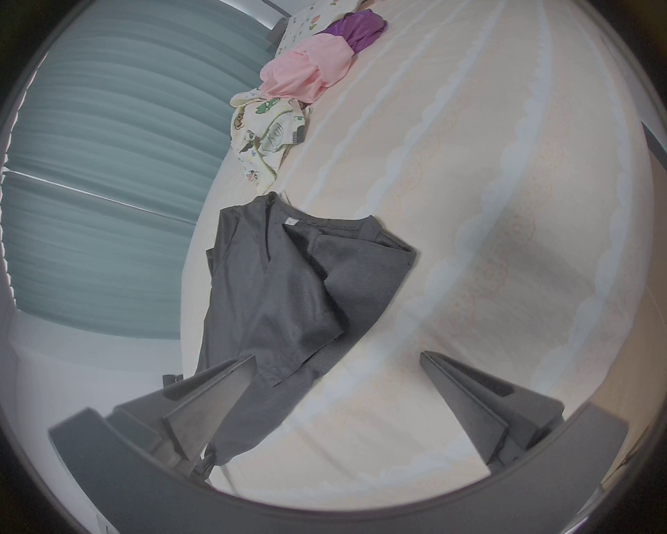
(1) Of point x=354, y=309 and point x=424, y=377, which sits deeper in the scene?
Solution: That's point x=354, y=309.
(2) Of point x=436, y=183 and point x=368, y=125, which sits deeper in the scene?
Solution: That's point x=368, y=125.
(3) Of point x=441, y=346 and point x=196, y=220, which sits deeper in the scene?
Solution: That's point x=196, y=220.
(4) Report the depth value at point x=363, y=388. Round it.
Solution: 11 cm.
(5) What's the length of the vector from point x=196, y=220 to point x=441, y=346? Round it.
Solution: The distance is about 184 cm.
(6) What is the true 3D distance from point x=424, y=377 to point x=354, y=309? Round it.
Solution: Close to 6 cm.
